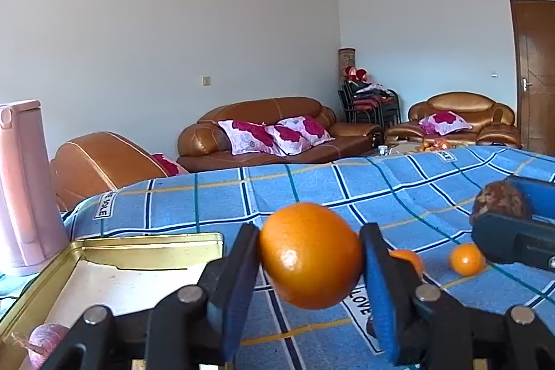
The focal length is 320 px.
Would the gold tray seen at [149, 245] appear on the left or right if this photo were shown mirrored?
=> right
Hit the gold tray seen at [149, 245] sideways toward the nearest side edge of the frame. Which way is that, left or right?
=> left
